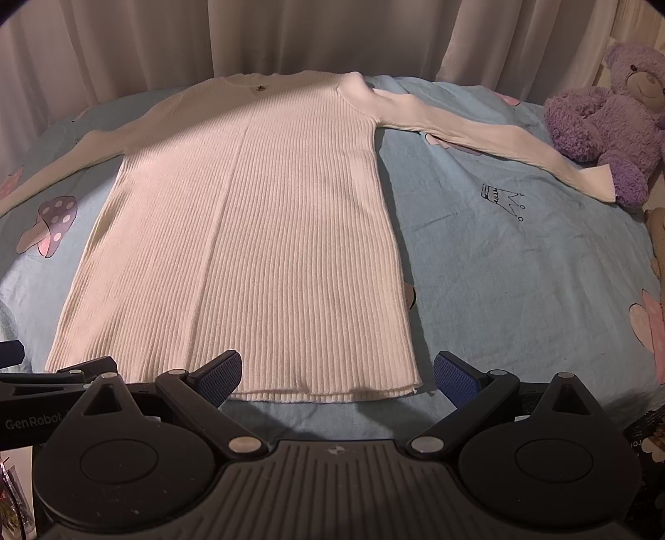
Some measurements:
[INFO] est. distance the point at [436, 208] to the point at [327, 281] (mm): 152
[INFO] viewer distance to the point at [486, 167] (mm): 357
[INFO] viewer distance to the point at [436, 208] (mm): 317
